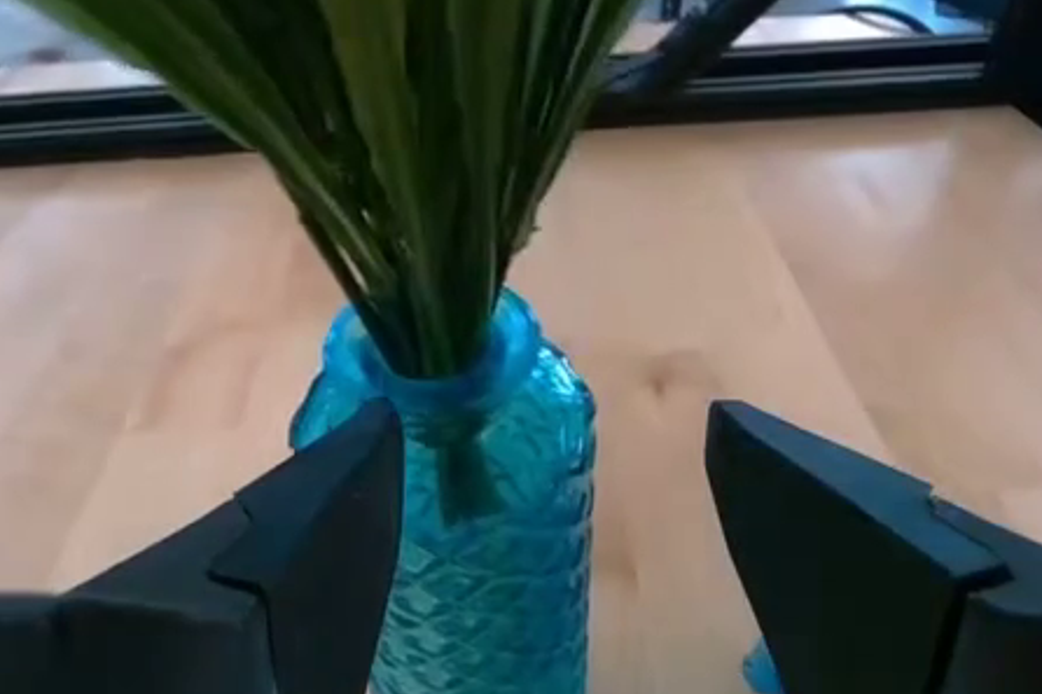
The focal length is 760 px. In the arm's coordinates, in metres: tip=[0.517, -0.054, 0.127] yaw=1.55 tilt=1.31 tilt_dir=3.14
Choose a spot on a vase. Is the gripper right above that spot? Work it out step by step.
Vase: at (477, 669)
Going straight down, the gripper lands at: (557, 447)
Error right in the image ~ -0.015 m
Error up in the image ~ -0.001 m
Image right, in the arm's axes = (cos(yaw), sin(yaw)) = (cos(1.55), sin(1.55)) = (0.021, 1.000)
Image up, in the arm's axes = (-sin(yaw), cos(yaw)) = (-1.000, 0.021)
Move = error right * image right + error up * image up = -0.015 * (0.021, 1.000) + (-0.001) * (-1.000, 0.021) = (0.001, -0.015) m
Target = tip + move = (0.517, -0.054) + (0.001, -0.015) = (0.518, -0.069) m
Length of the move = sqrt(0.001**2 + (-0.015)**2) = 0.015 m
Lined up (within 0.02 m)? 0.015 < 0.02, so yes
